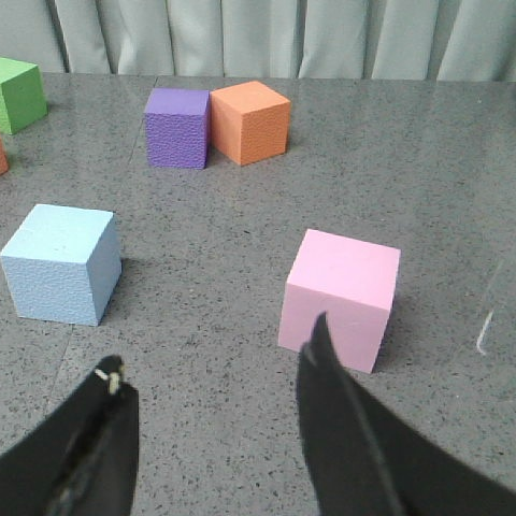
Is the purple cube leftwards compared to the claw?
Yes.
How far past the fingertips, in the pointing direction, is the purple cube?
42.5 cm.
Vertical misalignment, gripper frame, to the purple cube: how much and which way?
1.1 cm up.
